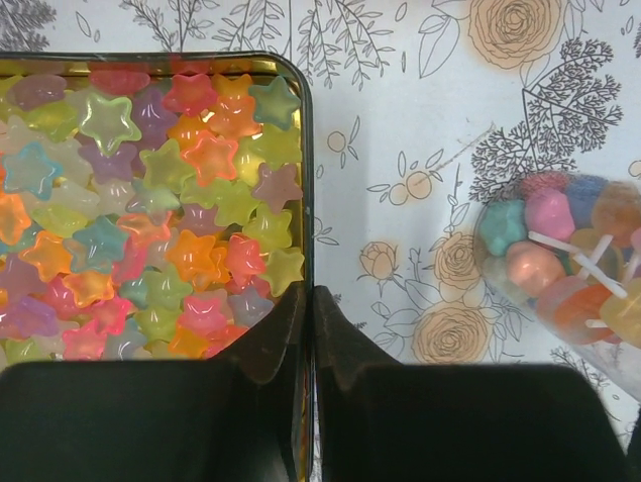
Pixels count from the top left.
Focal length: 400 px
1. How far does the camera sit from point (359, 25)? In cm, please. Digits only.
16.1
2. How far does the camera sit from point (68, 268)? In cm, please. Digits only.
15.7
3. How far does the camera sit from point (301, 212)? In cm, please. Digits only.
15.5
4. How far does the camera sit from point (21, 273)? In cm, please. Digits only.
15.7
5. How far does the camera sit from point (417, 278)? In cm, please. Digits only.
19.0
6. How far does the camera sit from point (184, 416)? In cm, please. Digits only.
3.0
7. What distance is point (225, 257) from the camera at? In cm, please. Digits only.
15.9
